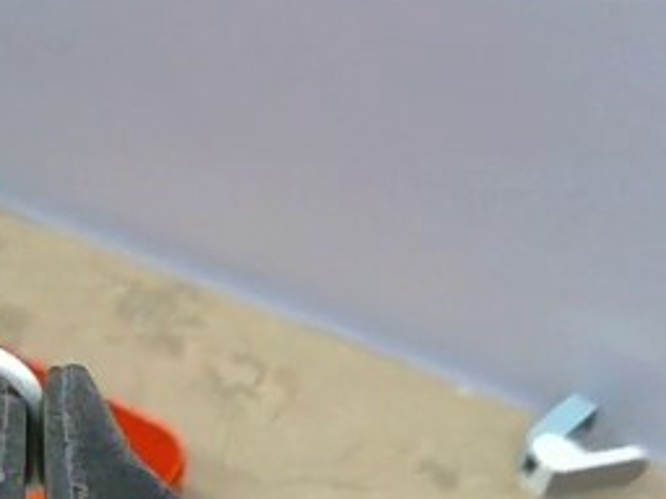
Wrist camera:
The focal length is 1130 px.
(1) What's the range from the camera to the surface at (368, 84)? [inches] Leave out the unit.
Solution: 24.4
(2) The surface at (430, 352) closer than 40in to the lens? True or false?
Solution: true
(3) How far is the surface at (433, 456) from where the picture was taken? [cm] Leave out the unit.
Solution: 67.7
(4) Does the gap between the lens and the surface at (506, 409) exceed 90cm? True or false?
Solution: false
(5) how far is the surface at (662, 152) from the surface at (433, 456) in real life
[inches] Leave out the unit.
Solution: 8.2
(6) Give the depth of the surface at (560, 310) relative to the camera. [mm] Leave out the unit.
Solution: 672
